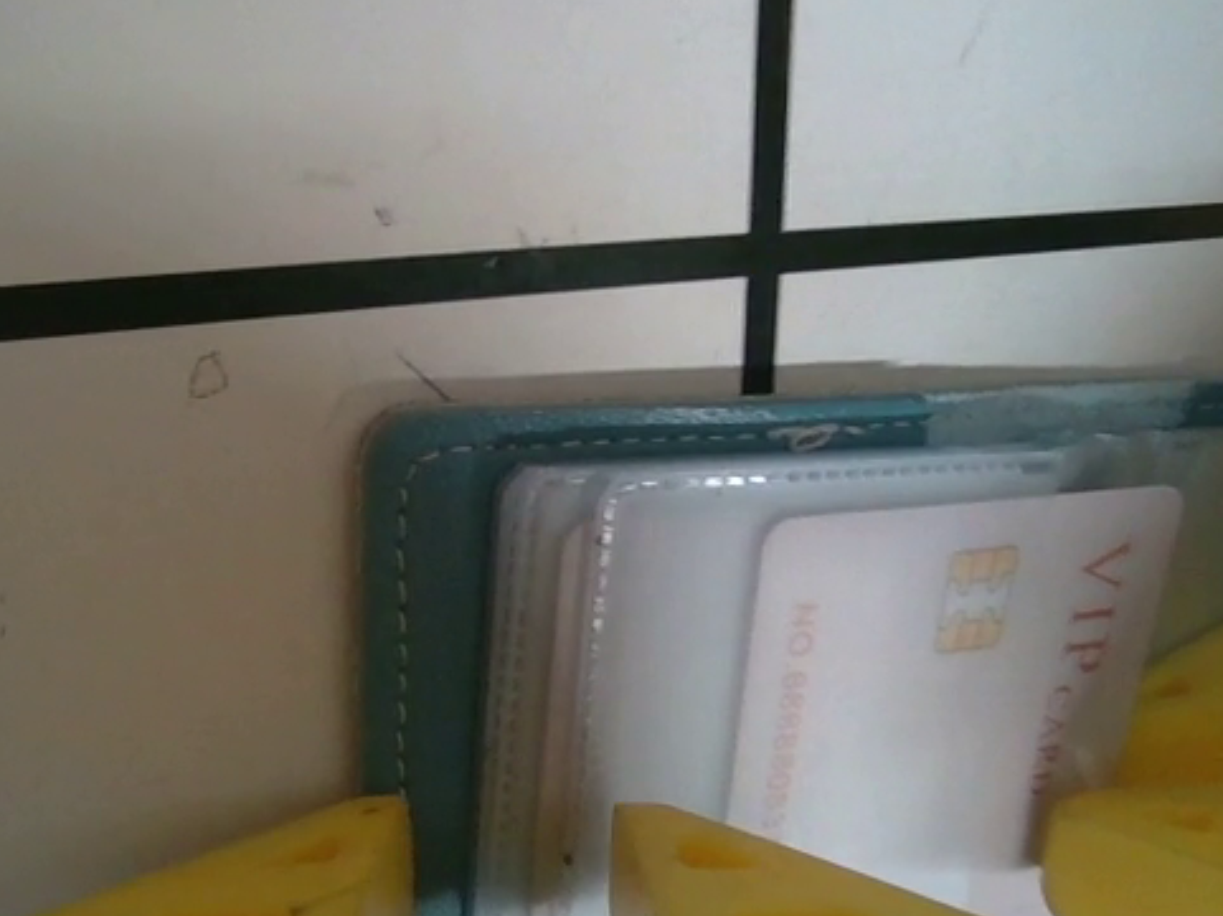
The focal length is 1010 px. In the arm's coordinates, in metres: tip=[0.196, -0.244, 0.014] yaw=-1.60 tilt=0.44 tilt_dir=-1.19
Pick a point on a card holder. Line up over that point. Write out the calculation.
Card holder: at (389, 630)
Where the gripper would land: (510, 845)
Gap right in the picture ~ -0.010 m
Gap up in the picture ~ 0.022 m
Picture right, in the arm's axes = (cos(yaw), sin(yaw)) = (cos(-1.60), sin(-1.60)) = (-0.029, -1.000)
Picture up, in the arm's axes = (-sin(yaw), cos(yaw)) = (1.000, -0.029)
Move = gap right * picture right + gap up * picture up = -0.010 * (-0.029, -1.000) + 0.022 * (1.000, -0.029) = (0.022, 0.009) m
New position = tip + move = (0.196, -0.244) + (0.022, 0.009) = (0.218, -0.235) m
Distance to move = sqrt(0.022**2 + 0.009**2) = 0.024 m
Lined up to begin with (within 0.02 m)? 0.024 >= 0.02, so no
